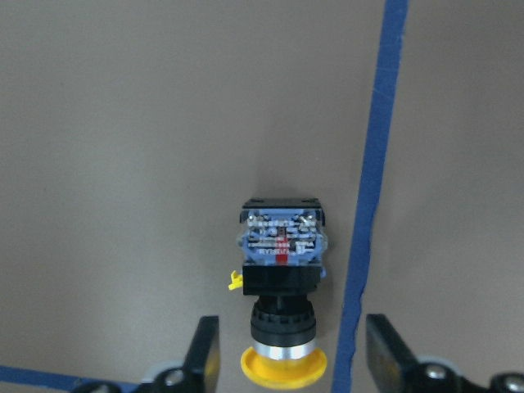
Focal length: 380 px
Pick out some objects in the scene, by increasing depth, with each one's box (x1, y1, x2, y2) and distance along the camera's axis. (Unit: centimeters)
- blue tape: [332, 0, 409, 393]; 16.6 cm
- blue tape: [0, 365, 138, 393]; 20.6 cm

